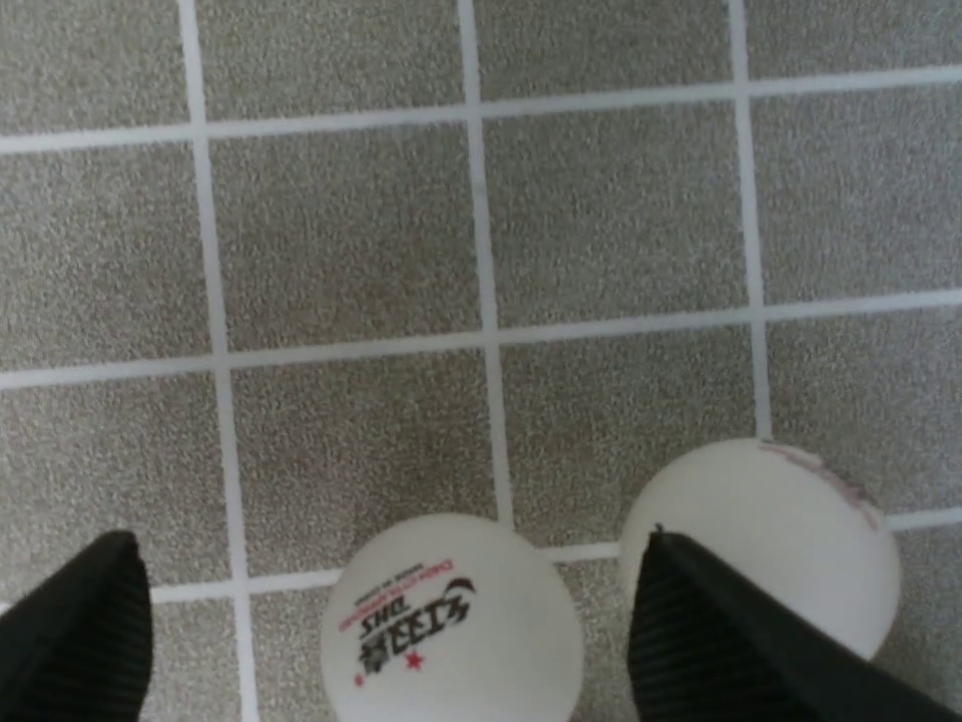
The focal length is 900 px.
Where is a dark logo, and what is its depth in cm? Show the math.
Pixel: (399, 625)
Edge pixels: (360, 651), (472, 584)
Size in pixels = sqrt((472 - 360)^2 + (651 - 584)^2) = 131 px
True size ≈ 1.8 cm
Distance from the camera = focal length * true size / size in pixels = 900 * 1.8 / 131 = 12.4 cm
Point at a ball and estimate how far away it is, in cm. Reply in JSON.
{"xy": [453, 643], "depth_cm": 12.3}
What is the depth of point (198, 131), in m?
0.154
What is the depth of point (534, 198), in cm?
15.8
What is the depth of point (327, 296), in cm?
15.6
